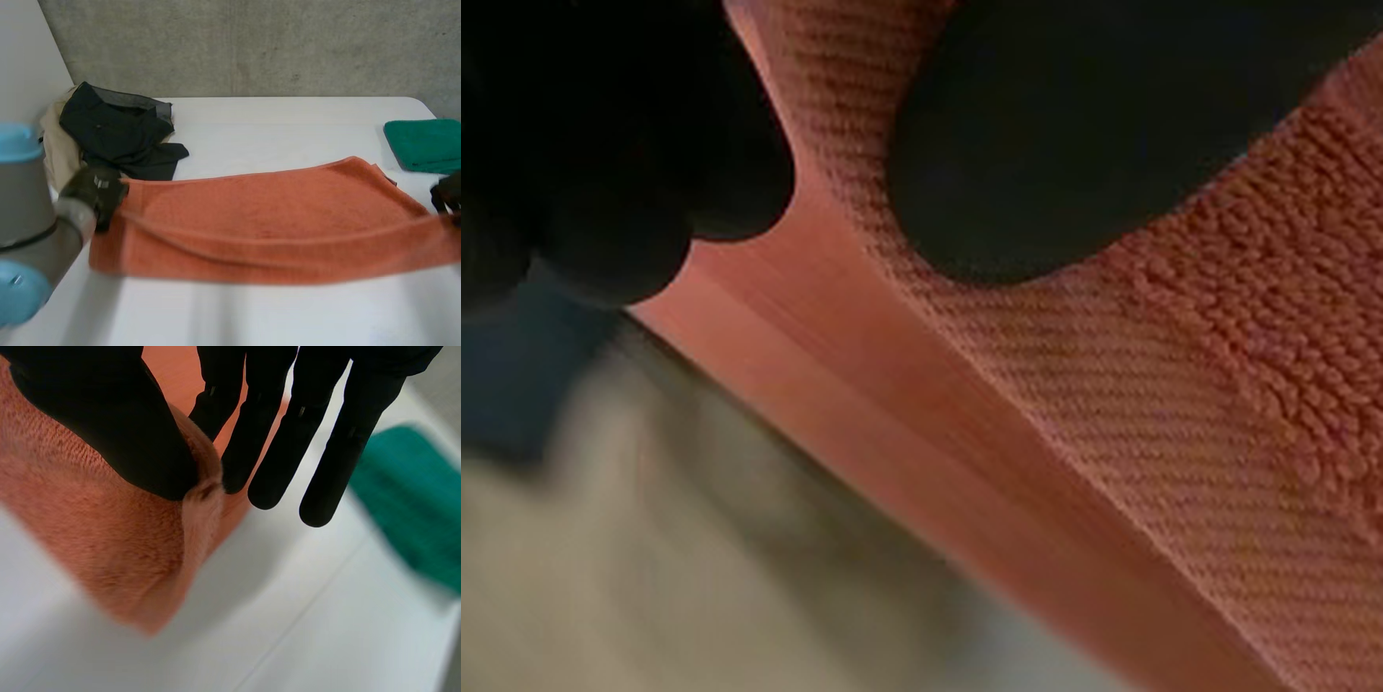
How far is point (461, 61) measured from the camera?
4.38 inches

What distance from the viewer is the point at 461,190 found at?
0.107 metres

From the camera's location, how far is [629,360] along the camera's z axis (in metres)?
0.260

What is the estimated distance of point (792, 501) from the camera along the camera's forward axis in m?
0.246

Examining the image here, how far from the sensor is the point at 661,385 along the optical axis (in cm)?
25.6

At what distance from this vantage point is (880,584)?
0.790 ft
